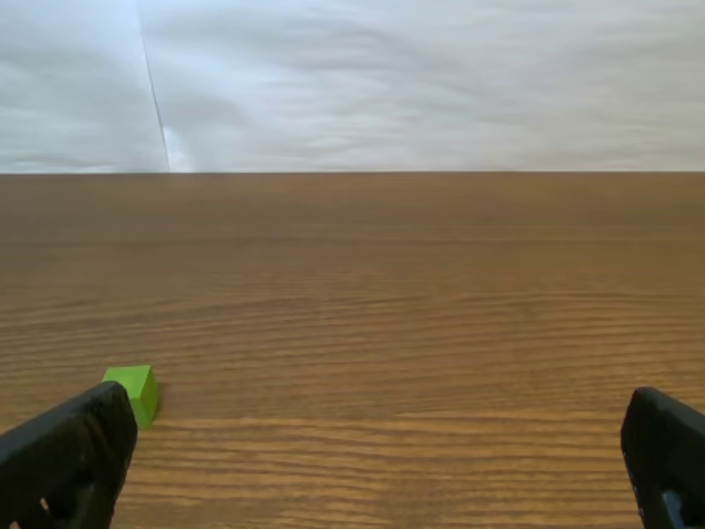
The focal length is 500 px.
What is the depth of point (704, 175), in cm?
63.4
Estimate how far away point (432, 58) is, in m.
0.563
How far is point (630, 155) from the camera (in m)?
0.633
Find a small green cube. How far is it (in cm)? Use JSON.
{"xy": [135, 376], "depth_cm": 30.2}
